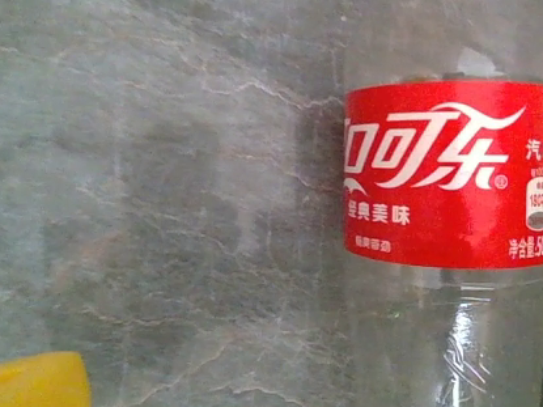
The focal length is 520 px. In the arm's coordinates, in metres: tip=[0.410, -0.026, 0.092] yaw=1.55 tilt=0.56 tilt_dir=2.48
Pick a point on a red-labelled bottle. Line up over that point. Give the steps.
Red-labelled bottle: pixel (455, 73)
Going straight down, the gripper lands at: (256, 278)
Gap right in the image ≈ 0.040 m
Gap up in the image ≈ 0.058 m
Image right, in the arm's axes = (cos(yaw), sin(yaw)) = (cos(1.55), sin(1.55)) = (0.021, 1.000)
Image up, in the arm's axes = (-sin(yaw), cos(yaw)) = (-1.000, 0.021)
Move = gap right × image right + gap up × image up = 0.040 × (0.021, 1.000) + 0.058 × (-1.000, 0.021) = (-0.057, 0.041) m
New position = tip + move = (0.410, -0.026) + (-0.057, 0.041) = (0.353, 0.015) m
Length of the move = √((-0.057)² + 0.041²) = 0.070 m
Lined up already (within 0.02 m)? 0.070 ≥ 0.02, so no
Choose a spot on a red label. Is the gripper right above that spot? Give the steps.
Red label: pixel (452, 162)
Going straight down, the gripper lands at: (256, 278)
Gap right in the image ≈ 0.037 m
Gap up in the image ≈ 0.036 m
Image right, in the arm's axes = (cos(yaw), sin(yaw)) = (cos(1.55), sin(1.55)) = (0.021, 1.000)
Image up, in the arm's axes = (-sin(yaw), cos(yaw)) = (-1.000, 0.021)
Move = gap right × image right + gap up × image up = 0.037 × (0.021, 1.000) + 0.036 × (-1.000, 0.021) = (-0.035, 0.038) m
New position = tip + move = (0.410, -0.026) + (-0.035, 0.038) = (0.375, 0.012) m
Length of the move = √((-0.035)² + 0.038²) = 0.052 m
Lined up (within 0.02 m)? 0.052 ≥ 0.02, so no
